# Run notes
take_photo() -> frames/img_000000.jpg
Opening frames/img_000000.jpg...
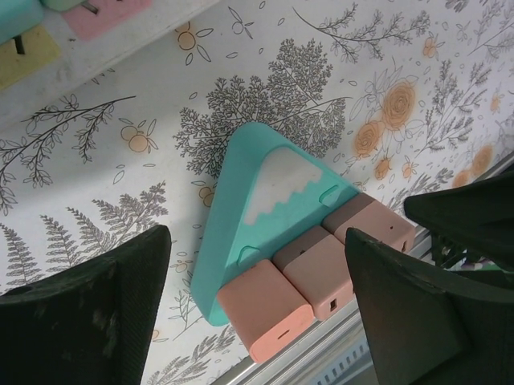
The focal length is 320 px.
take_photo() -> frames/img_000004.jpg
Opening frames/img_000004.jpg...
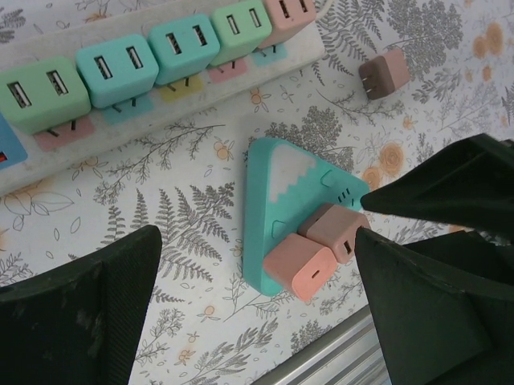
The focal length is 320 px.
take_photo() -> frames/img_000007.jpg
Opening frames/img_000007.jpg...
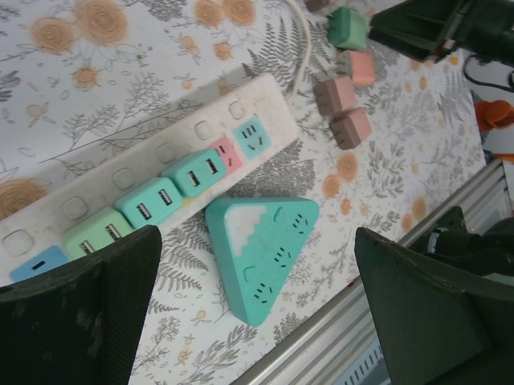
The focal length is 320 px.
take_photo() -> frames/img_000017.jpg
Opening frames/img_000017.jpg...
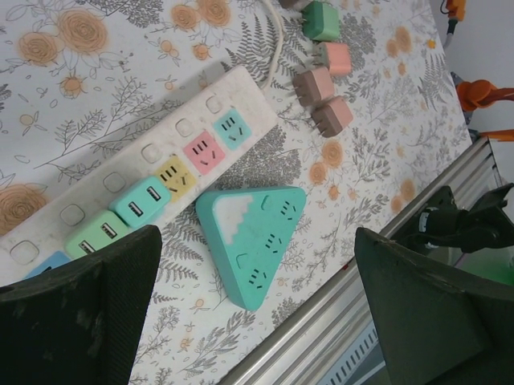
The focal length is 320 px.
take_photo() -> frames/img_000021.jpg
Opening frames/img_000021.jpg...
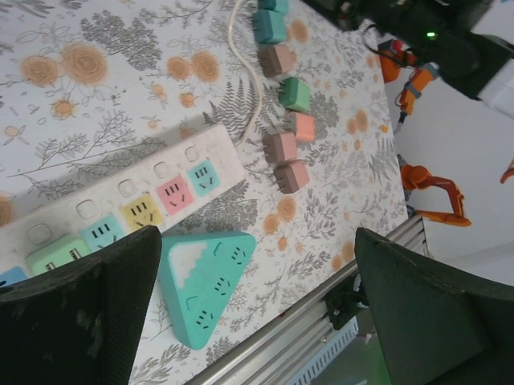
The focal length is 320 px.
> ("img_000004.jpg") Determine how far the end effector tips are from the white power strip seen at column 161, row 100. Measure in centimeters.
13.4cm.
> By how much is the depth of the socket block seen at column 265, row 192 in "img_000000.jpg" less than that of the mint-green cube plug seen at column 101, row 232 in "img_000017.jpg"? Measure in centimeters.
5.0cm.
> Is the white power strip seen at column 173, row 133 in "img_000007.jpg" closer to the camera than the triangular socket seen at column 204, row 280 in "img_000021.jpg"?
Yes.
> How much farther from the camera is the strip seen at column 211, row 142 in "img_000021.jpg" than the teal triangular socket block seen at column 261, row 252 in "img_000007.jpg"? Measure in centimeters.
6.7cm.
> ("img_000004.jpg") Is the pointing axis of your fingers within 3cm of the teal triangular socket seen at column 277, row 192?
No.
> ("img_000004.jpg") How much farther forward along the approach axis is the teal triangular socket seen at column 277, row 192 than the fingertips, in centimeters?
8.2cm.
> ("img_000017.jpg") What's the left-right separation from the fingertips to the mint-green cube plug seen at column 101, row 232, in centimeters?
Left: 11.1cm.
